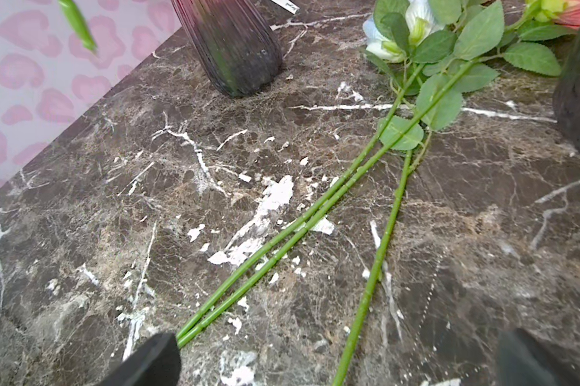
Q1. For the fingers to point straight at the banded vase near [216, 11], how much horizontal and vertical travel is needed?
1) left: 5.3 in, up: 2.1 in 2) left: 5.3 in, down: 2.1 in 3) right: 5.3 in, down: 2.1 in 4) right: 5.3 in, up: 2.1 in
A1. 1

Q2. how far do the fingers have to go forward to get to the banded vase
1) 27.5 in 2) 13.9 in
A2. 2

